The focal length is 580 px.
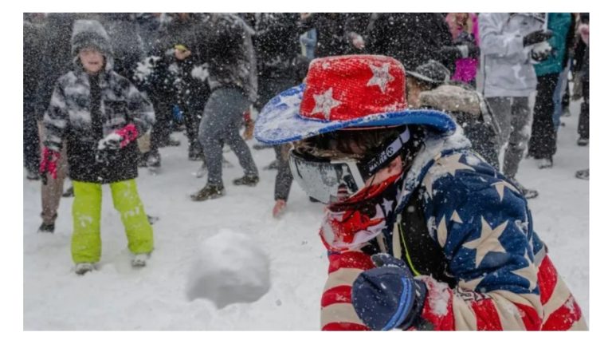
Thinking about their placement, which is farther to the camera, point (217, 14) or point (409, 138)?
point (217, 14)

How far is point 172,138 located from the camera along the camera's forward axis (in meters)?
6.51

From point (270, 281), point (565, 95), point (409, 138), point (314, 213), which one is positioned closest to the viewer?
point (409, 138)

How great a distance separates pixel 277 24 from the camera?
476 centimetres

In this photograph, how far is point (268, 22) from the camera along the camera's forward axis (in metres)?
4.82

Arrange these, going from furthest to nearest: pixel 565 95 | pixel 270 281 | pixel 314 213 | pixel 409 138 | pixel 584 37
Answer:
pixel 565 95
pixel 584 37
pixel 314 213
pixel 270 281
pixel 409 138

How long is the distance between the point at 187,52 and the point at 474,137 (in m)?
3.33

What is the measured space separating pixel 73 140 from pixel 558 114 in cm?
410

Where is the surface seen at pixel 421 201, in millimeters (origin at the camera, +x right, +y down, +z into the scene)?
(247, 59, 1227)

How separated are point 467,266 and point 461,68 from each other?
3.85 meters

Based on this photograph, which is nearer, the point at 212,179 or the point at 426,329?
the point at 426,329

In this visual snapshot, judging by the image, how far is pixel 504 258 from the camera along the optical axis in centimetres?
109

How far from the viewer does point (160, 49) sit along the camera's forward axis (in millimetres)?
5492

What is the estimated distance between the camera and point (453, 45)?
179 inches

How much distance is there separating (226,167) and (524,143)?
2718mm

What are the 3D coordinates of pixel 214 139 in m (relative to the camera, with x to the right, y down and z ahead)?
(-0.73, -0.28, 4.60)

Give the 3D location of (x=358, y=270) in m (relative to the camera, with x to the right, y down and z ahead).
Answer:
(0.14, 0.25, 1.47)

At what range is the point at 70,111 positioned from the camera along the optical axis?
3.45 m

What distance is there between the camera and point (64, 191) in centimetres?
509

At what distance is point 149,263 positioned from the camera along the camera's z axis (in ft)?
12.2

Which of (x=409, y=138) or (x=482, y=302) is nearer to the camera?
(x=482, y=302)

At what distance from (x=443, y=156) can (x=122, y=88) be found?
2.73 metres

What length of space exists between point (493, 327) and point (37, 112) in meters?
4.34
